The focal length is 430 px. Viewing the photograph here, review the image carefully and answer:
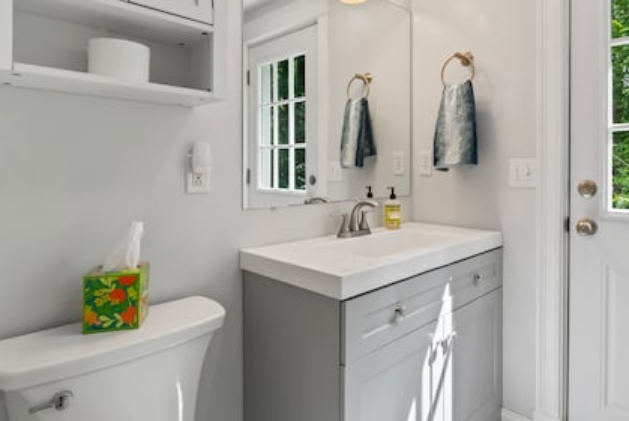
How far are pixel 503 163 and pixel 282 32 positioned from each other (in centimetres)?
104

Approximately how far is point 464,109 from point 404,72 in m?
0.45

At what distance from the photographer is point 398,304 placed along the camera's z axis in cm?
132

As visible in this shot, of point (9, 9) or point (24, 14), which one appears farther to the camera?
point (24, 14)

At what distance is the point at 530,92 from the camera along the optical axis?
161 cm

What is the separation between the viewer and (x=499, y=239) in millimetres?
1739

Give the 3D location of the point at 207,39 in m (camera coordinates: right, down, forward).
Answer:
(-0.30, -0.49, 1.27)

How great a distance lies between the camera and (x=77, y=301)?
1264 millimetres

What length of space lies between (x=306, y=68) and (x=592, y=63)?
1.09 m

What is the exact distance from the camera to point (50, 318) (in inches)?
48.5

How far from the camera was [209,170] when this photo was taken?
1429mm

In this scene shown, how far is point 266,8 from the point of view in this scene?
1549mm

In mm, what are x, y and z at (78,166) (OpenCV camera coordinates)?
(-603, -123, 1234)

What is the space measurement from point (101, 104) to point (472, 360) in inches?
59.4

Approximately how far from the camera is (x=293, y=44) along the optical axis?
5.38ft

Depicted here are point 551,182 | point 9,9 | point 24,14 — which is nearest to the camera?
point 9,9

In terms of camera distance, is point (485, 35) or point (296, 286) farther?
point (485, 35)

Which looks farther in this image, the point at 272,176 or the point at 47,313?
the point at 272,176

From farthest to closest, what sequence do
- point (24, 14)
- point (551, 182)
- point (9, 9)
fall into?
point (551, 182) > point (24, 14) > point (9, 9)

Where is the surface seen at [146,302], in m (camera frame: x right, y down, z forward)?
(-0.42, 0.23, 1.23)

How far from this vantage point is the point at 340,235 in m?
1.77

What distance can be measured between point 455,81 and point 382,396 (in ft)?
4.47

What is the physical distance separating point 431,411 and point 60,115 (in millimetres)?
1411
